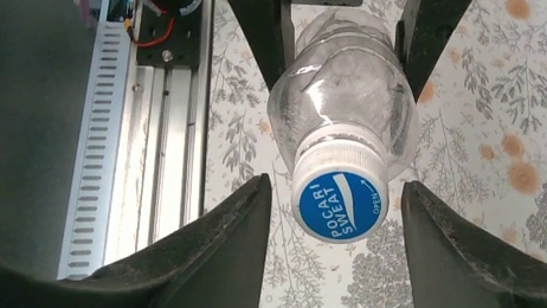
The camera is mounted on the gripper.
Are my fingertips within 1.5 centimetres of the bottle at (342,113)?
No.
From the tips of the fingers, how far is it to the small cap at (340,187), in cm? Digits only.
1.4
